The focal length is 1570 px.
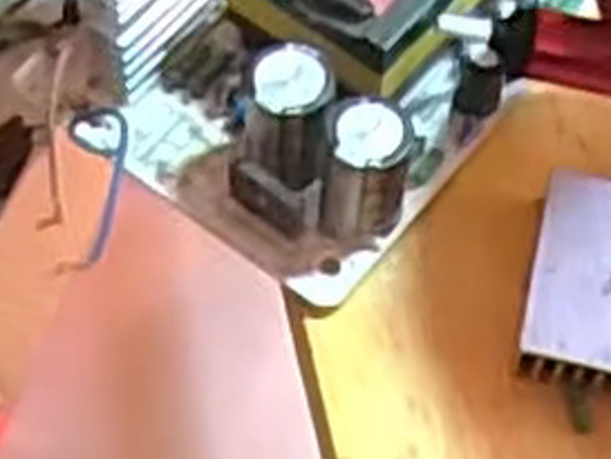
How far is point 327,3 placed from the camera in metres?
0.390

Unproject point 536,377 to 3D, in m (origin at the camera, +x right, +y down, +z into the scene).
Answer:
(0.057, 0.037, 0.391)

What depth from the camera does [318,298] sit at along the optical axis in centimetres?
39.9

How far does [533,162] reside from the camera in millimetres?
424

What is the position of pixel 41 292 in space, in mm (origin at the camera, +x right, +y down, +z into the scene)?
(-145, 34, 875)

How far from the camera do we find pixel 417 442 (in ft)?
1.262

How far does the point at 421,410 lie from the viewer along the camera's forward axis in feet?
1.275

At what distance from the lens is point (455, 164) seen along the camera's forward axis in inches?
16.47

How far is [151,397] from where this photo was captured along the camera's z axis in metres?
0.973

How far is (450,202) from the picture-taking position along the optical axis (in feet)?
1.364

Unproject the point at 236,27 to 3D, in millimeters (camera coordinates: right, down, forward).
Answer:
(-19, -55, 427)

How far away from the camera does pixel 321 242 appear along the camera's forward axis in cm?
40.5
